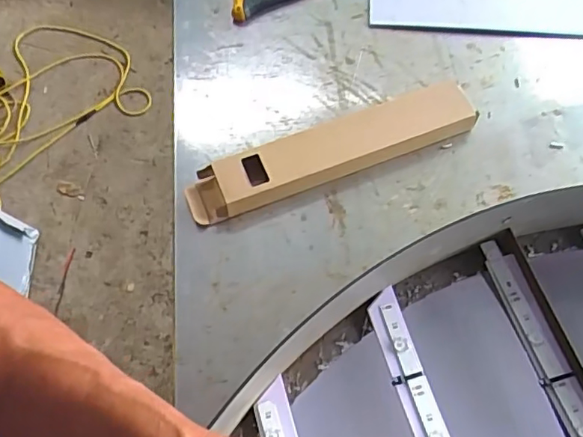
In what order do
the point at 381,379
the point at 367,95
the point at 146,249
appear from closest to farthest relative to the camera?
the point at 381,379
the point at 367,95
the point at 146,249

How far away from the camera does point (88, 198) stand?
152.3 centimetres

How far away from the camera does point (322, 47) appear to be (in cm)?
73.8

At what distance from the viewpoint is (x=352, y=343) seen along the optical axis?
475 mm

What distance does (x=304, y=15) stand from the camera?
765 mm

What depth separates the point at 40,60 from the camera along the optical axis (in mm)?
1779

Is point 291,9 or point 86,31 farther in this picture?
point 86,31

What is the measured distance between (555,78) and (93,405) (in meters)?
0.679

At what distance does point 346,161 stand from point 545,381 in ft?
1.001

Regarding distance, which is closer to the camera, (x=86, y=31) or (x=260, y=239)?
(x=260, y=239)

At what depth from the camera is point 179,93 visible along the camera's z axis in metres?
0.737

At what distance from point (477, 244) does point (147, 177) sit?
1201 millimetres

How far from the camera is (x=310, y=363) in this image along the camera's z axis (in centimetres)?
46.9

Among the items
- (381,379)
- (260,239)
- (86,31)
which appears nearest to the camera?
(381,379)

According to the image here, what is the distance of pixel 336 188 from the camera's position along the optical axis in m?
0.631

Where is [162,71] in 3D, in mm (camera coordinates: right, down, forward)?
(-405, -460, 1717)

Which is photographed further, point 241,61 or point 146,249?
point 146,249

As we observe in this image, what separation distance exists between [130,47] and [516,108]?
1385mm

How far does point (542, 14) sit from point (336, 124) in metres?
0.415

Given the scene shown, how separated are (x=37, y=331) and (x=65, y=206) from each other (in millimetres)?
1329

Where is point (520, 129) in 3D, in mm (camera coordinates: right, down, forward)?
(282, -110, 676)

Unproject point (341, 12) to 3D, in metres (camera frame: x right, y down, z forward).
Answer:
(0.071, -0.291, 0.775)

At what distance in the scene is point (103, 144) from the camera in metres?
1.592
